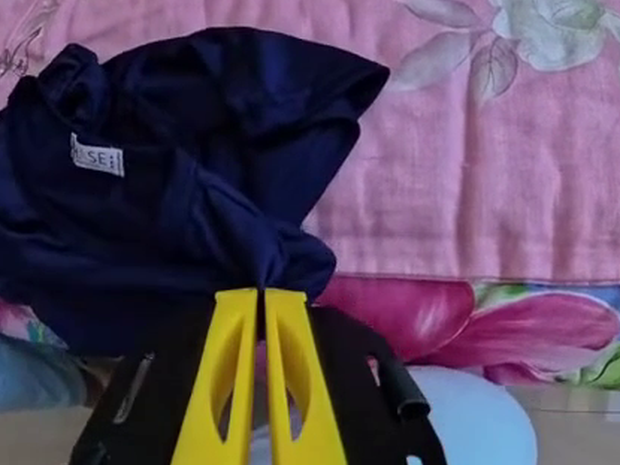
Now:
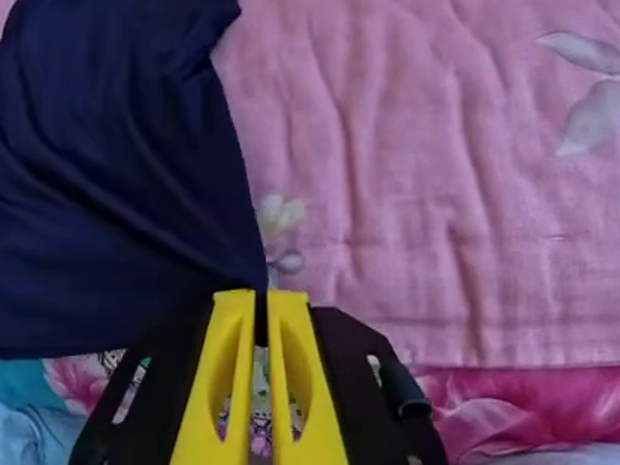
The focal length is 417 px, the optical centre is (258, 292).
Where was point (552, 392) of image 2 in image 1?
[369, 302]
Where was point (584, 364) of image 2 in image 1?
[397, 275]
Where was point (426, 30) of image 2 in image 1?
out of view
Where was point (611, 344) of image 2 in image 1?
[423, 258]
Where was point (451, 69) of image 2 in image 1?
[309, 20]
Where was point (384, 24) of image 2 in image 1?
out of view
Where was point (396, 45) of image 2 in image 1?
[270, 1]
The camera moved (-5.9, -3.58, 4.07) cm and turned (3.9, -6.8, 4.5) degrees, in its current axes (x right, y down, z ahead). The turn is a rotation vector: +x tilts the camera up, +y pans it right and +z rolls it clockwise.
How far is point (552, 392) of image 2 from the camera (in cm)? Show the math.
In image 1: (369, 302)
Lens distortion: too large to triangulate
Depth by eye ~ 17.3 cm
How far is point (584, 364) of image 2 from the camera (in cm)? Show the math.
In image 1: (397, 275)
Lens distortion: too large to triangulate
Depth by eye ~ 16.1 cm
